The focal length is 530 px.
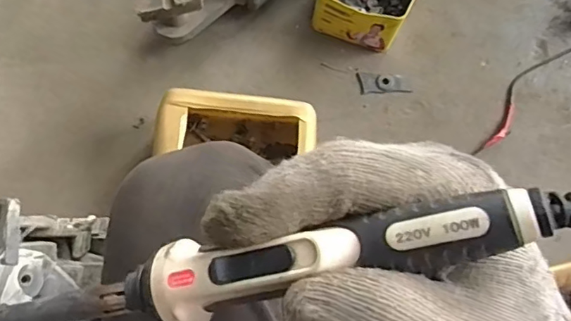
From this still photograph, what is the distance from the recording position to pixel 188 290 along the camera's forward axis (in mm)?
176

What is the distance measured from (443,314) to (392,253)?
0.02 m

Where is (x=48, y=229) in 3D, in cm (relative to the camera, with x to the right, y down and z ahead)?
(-17.7, 5.1, 38.9)

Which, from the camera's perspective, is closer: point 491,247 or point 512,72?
point 491,247

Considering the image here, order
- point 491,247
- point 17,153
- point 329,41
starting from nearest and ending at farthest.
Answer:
point 491,247 < point 17,153 < point 329,41

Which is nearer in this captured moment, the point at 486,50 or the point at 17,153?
the point at 17,153

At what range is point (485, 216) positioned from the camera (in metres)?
0.15

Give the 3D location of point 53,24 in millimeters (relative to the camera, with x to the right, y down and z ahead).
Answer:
(-361, -211, 789)

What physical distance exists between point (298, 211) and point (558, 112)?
0.77m

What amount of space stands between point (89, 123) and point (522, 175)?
632 millimetres

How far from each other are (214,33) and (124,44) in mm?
139

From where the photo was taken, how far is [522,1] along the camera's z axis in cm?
87.0

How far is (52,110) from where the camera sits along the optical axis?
2.490ft

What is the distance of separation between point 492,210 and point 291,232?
5.8 centimetres

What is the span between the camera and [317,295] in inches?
6.11

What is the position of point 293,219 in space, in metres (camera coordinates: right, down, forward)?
(0.002, 0.018, 0.166)

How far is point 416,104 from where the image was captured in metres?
0.81

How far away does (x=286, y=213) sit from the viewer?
165 millimetres

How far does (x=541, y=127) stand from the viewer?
81.4cm

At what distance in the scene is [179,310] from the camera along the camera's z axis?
180mm

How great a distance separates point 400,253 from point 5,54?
791mm

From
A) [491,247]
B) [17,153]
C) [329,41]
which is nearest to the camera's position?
[491,247]

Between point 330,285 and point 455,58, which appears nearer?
point 330,285
